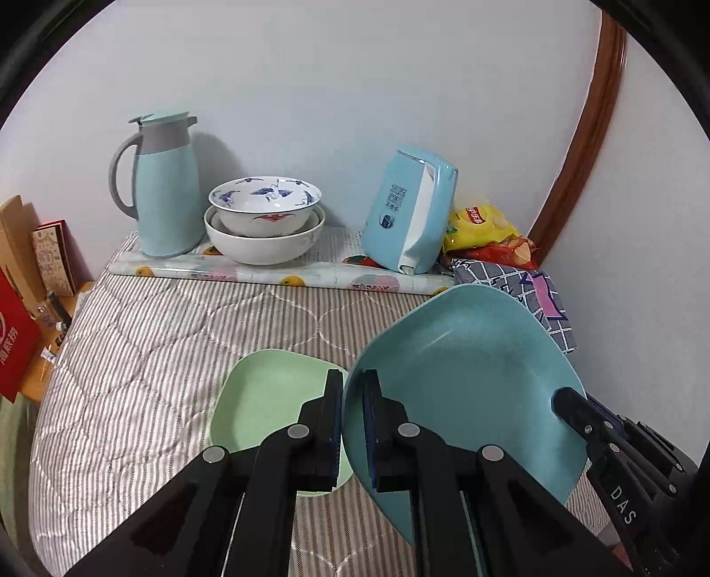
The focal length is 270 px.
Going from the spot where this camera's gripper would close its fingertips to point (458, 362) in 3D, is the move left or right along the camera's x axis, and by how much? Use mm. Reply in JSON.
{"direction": "right", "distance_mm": 63}

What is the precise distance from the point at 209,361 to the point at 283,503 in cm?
28.4

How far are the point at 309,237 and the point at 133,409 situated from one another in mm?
326

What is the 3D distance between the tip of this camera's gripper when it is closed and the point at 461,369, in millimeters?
66

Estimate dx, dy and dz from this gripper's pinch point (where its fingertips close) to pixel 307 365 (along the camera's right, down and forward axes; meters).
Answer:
(-0.046, 0.025, 0.153)

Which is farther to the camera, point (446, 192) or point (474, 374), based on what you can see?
point (446, 192)

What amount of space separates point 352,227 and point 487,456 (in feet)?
1.78

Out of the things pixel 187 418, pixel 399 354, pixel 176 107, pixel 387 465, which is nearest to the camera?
pixel 387 465

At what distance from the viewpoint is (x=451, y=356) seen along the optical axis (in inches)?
5.82

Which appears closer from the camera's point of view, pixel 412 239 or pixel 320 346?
pixel 320 346

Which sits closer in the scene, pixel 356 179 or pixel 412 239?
pixel 412 239

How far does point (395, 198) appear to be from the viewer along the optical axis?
0.40 m

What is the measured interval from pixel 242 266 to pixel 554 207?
0.73 m

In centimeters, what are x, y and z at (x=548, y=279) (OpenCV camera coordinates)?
(42.8, -6.2, 47.6)

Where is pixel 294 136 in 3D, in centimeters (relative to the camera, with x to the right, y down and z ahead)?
(-10.0, -31.0, 41.4)

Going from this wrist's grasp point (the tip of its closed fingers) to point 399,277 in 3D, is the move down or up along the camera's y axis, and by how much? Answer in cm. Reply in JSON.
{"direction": "up", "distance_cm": 8.4}

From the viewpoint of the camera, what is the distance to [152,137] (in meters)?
0.25

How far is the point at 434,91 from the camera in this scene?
14.56 inches

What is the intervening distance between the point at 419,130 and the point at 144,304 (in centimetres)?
55.8

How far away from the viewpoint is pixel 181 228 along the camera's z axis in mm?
371

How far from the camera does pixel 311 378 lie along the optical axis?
28.4cm

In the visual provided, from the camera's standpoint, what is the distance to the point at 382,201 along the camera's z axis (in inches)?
16.47

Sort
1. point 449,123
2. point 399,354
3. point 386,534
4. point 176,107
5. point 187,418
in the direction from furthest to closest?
point 449,123
point 176,107
point 187,418
point 386,534
point 399,354

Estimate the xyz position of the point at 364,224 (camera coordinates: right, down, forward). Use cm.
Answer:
(2.9, -17.9, 56.2)

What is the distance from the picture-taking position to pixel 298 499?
0.21 meters

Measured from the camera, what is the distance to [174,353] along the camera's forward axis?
0.28 m

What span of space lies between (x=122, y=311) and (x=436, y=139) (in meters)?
0.62
